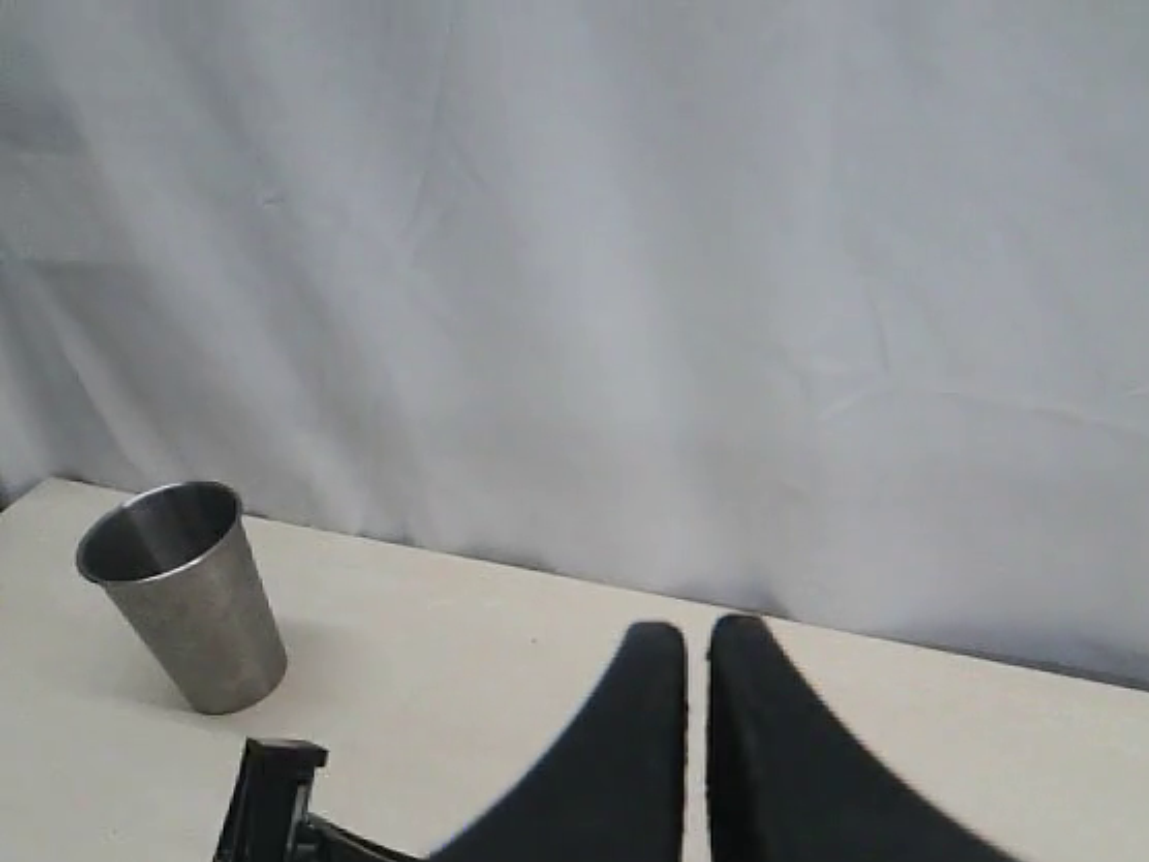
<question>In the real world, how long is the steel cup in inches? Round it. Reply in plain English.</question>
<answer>close to 5 in</answer>
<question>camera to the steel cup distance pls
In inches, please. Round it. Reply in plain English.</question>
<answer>Roughly 22 in.</answer>
